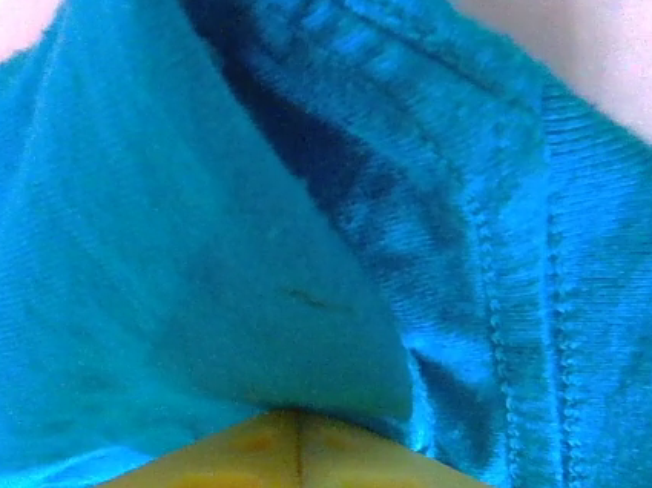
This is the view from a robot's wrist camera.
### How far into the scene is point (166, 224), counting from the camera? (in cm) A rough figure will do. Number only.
9

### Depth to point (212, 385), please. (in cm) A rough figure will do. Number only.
9

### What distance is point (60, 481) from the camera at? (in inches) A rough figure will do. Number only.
5

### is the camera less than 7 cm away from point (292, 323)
no

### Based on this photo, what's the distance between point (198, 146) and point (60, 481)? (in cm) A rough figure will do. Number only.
8

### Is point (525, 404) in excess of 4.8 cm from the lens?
yes

